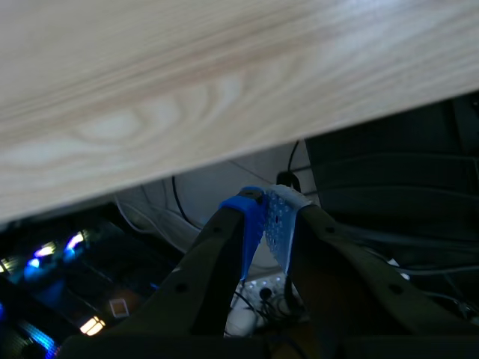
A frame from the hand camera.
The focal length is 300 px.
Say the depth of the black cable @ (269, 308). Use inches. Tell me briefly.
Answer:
The black cable @ (269, 308) has a depth from the camera of 35.4 inches.
